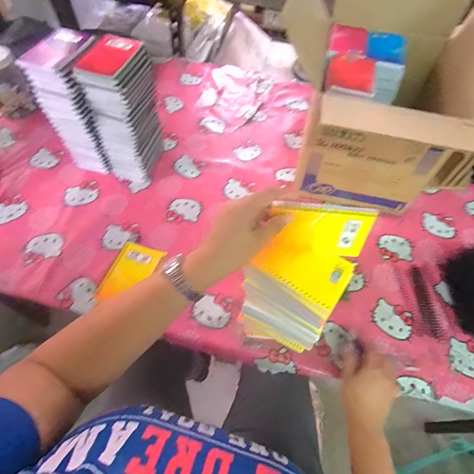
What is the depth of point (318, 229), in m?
0.40
